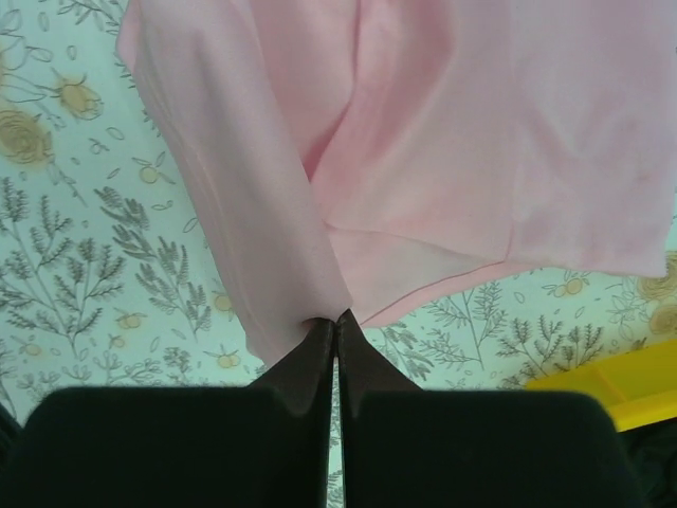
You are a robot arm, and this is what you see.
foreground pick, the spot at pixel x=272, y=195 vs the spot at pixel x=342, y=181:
spot at pixel x=272, y=195
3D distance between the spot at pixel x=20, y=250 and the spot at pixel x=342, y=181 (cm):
19
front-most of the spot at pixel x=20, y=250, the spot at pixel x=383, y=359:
spot at pixel x=383, y=359
